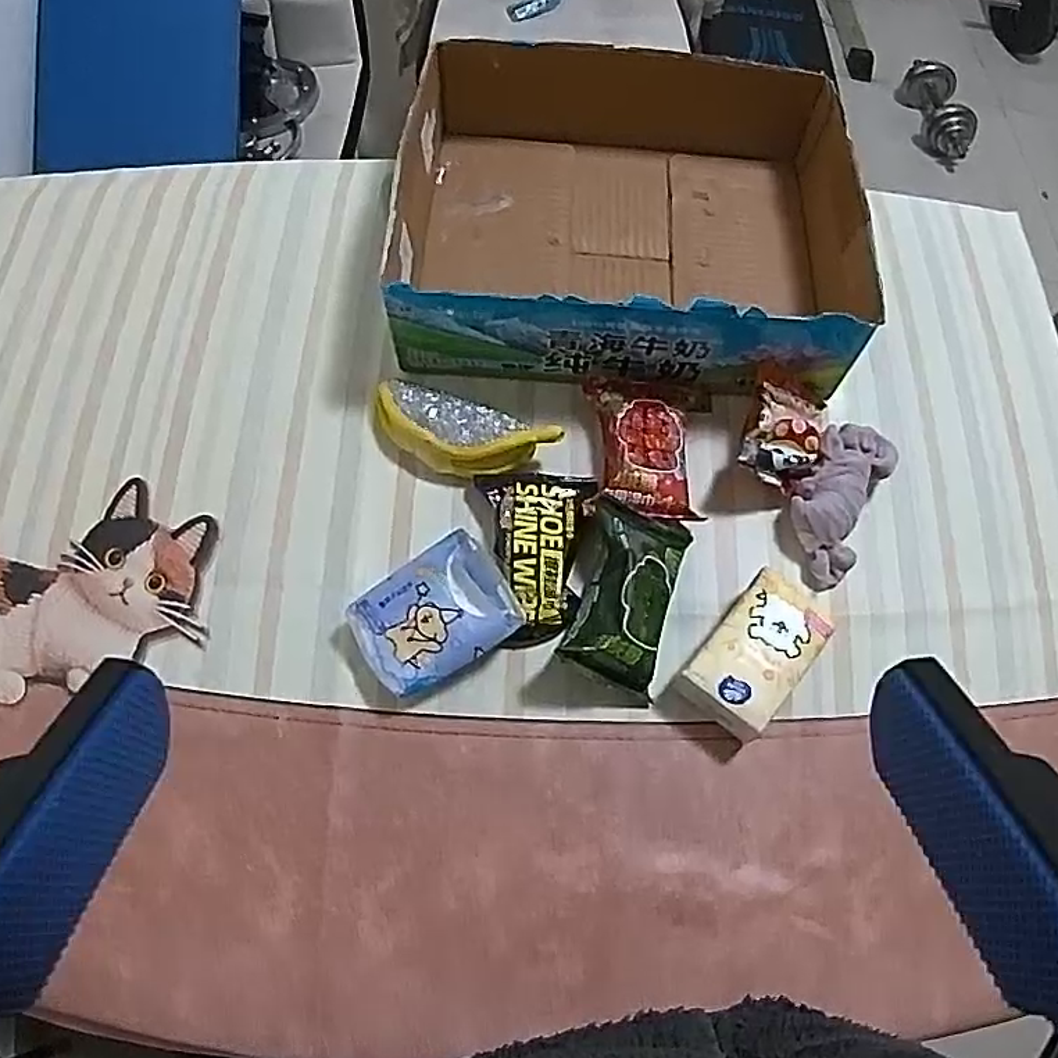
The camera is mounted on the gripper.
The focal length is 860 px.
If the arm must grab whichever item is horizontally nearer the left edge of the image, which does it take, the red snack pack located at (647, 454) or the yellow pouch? the yellow pouch
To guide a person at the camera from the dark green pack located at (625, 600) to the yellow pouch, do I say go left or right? left
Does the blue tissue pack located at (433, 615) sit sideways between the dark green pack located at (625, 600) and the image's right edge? no
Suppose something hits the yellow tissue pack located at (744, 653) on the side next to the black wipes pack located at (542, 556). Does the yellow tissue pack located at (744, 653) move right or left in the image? right
